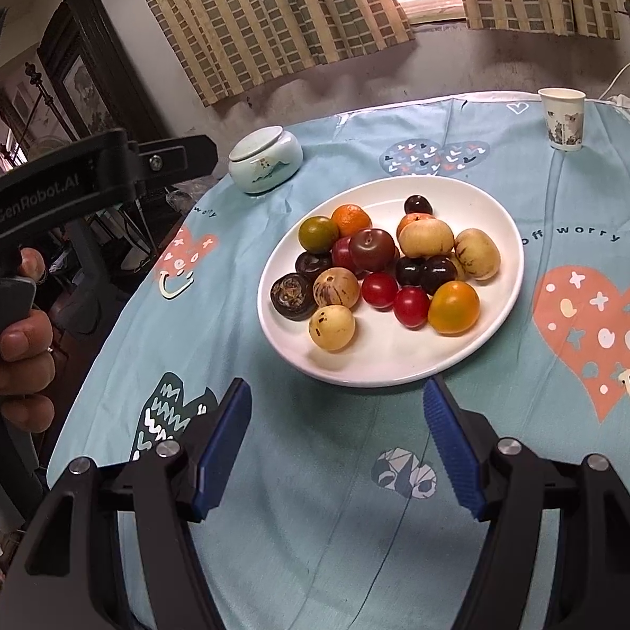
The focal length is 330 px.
Input: With only leftward moves allowed in the camera's view, which of the pale round fruit at (333, 323) or the cup should be moved to close the gap between them?
Options: the pale round fruit | the cup
Output: the cup
Input: Imagine arms parked at each side of the frame. Which arm, left or right, would need to stretch less to reach the cup?
Options: right | left
Output: right
